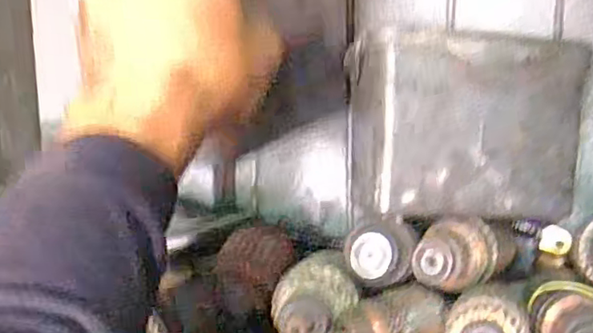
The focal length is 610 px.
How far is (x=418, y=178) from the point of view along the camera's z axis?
0.388 m

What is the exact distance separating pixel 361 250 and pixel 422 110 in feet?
0.317

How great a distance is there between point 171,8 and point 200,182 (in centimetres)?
29.7

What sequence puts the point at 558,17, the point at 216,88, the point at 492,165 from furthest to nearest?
1. the point at 558,17
2. the point at 492,165
3. the point at 216,88

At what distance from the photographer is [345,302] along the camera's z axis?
0.388 meters

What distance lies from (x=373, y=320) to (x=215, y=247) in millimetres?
124

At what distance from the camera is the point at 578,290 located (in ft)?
1.133

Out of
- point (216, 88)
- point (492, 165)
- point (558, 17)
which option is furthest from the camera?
point (558, 17)

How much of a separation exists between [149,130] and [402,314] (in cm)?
20.4

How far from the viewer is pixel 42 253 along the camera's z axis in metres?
0.189

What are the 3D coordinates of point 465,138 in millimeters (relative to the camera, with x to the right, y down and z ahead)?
(110, -18, 387)

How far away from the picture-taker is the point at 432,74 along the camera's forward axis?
381 mm

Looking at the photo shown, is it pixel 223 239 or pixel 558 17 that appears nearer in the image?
pixel 223 239

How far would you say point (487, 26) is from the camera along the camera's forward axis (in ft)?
1.676

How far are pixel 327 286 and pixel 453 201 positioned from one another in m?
0.100

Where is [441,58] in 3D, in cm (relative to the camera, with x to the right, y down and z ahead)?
(9.1, -6.6, 38.0)

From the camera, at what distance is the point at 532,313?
36.2 cm

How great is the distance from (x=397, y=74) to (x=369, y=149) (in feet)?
0.164

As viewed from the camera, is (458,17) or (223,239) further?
(458,17)

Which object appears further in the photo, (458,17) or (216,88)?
(458,17)

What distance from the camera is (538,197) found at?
398 millimetres

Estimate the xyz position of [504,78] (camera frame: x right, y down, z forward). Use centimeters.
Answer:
(13.2, -5.6, 38.0)

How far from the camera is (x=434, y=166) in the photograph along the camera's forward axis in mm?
388
